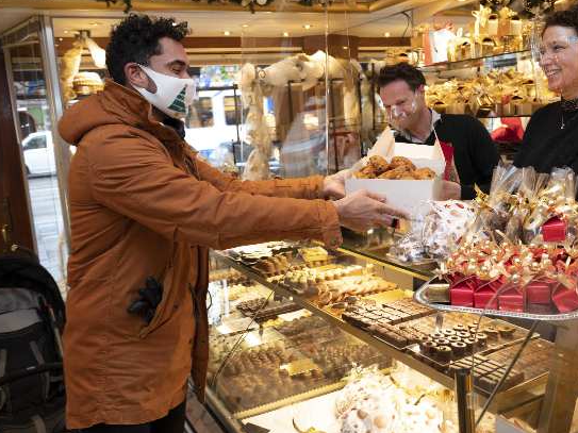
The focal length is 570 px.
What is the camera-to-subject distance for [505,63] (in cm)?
368

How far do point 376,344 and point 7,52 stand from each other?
4848 mm

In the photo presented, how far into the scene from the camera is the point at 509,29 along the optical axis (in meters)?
3.64

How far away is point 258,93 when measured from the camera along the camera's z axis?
3896 mm

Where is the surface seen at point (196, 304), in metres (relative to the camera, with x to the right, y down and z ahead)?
(-0.35, 0.34, 2.15)

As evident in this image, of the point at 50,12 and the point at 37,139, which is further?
the point at 37,139

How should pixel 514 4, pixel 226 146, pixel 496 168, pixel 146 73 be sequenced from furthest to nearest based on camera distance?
pixel 226 146
pixel 514 4
pixel 146 73
pixel 496 168

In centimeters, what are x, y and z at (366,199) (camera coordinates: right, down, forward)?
(22, -5, 161)

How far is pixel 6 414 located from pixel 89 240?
174 cm

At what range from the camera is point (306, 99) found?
397 centimetres

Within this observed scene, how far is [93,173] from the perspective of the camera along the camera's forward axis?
1.69 meters

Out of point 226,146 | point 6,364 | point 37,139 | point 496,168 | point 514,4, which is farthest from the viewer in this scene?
point 226,146

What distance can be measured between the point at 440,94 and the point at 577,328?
3186 mm

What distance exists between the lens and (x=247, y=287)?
10.8 feet

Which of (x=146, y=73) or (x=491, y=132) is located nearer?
(x=146, y=73)

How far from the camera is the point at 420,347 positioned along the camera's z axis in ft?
5.61

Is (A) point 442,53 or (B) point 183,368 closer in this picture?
(B) point 183,368

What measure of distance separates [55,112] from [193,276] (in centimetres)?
298

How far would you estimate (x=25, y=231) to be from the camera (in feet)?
18.6

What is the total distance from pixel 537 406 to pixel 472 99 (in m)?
3.01

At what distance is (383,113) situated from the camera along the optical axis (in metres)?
4.41

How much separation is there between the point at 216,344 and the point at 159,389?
54.4 inches

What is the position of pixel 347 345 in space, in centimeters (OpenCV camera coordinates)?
(27, 59, 258)
